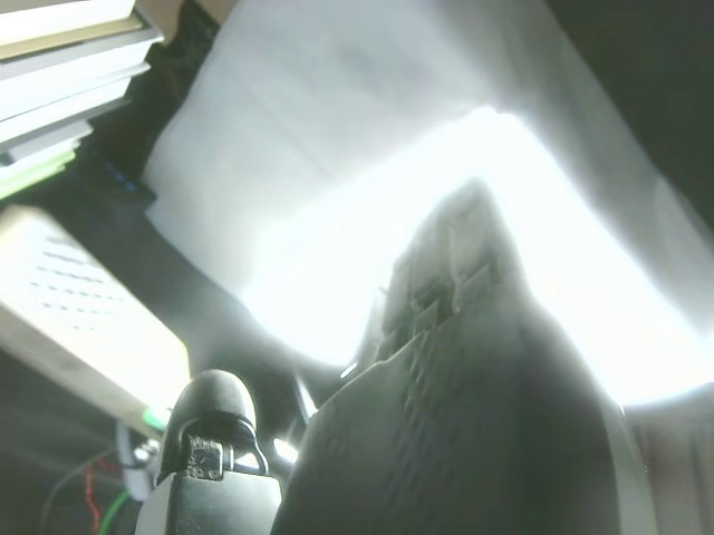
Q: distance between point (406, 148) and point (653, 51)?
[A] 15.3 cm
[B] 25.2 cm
B
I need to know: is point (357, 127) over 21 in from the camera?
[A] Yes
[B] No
B
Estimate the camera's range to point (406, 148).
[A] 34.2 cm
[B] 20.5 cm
A
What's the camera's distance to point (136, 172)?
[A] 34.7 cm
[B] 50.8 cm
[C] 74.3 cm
B
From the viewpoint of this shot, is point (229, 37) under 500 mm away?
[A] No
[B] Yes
B
